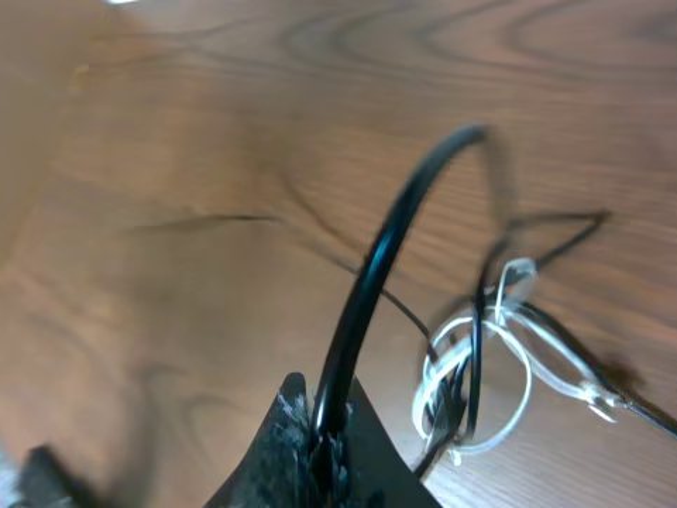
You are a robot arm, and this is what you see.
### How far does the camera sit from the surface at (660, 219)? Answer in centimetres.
About 33.8 cm.

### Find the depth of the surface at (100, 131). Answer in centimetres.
About 77.4 cm.

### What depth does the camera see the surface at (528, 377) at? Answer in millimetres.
About 354 mm.

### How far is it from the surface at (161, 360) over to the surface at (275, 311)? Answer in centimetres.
About 18.2 cm.

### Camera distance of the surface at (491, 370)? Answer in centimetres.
About 36.7 cm.

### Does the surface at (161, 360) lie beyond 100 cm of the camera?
No.

